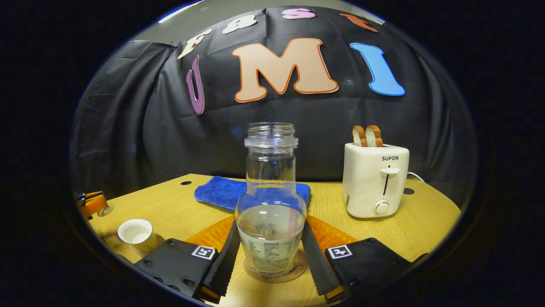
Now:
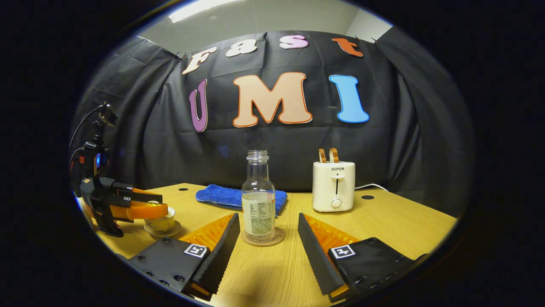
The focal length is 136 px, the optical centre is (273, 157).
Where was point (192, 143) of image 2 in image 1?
[194, 128]
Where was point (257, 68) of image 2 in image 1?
[260, 37]
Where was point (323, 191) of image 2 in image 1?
[364, 189]
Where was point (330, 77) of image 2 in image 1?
[351, 45]
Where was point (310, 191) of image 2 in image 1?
[338, 180]
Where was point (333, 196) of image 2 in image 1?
[379, 197]
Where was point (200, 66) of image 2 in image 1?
[196, 48]
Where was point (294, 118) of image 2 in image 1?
[315, 87]
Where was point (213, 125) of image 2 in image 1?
[213, 104]
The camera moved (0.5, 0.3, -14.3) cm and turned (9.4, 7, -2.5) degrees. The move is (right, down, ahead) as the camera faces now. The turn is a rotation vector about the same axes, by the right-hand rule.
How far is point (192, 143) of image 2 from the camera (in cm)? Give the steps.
Match in image 1: (194, 128)
Lens distortion: too large to triangulate
Depth ≈ 72.3 cm
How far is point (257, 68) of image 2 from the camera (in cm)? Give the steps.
Match in image 1: (260, 37)
Lens distortion: too large to triangulate
Depth ≈ 61.5 cm
